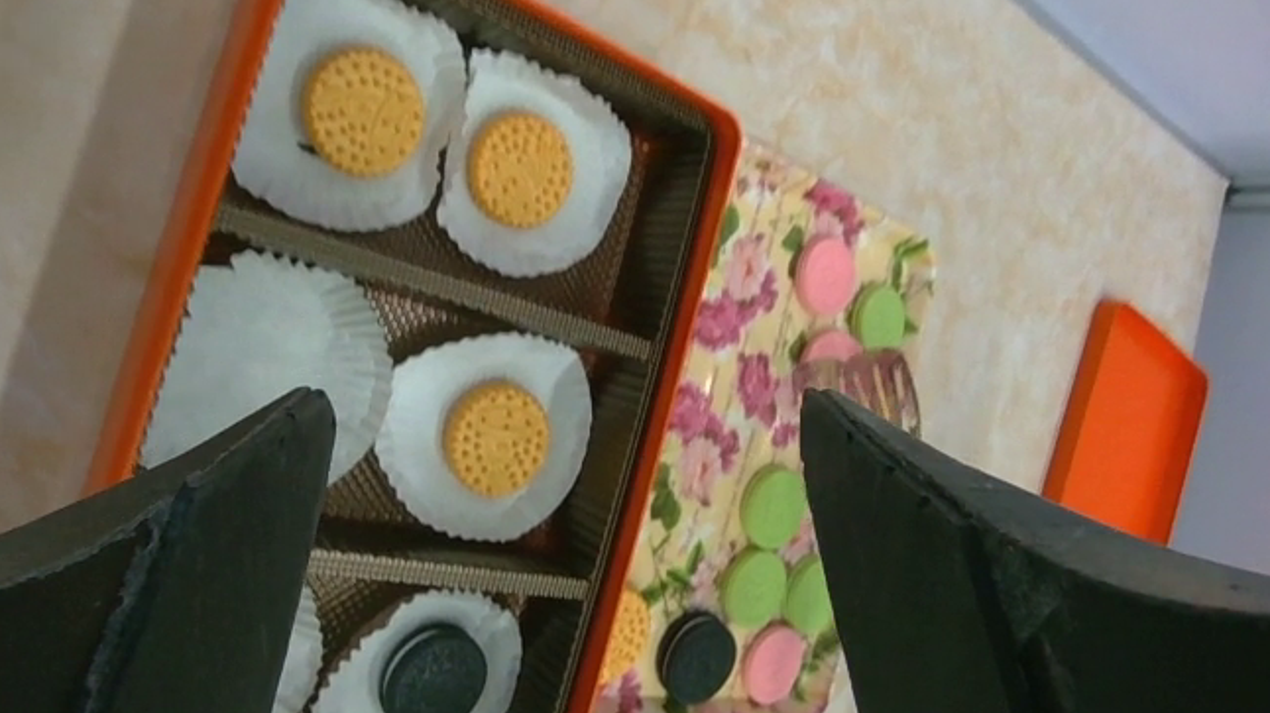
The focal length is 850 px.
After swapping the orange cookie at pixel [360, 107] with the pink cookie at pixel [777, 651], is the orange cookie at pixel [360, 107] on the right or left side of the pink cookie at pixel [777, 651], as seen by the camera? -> Right.
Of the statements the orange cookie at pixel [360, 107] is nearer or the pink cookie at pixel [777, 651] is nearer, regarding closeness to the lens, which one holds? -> The orange cookie is nearer.
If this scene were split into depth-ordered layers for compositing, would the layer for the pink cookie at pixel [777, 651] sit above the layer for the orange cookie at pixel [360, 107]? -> No.
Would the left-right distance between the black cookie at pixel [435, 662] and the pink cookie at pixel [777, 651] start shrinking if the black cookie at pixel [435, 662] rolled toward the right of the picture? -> Yes.
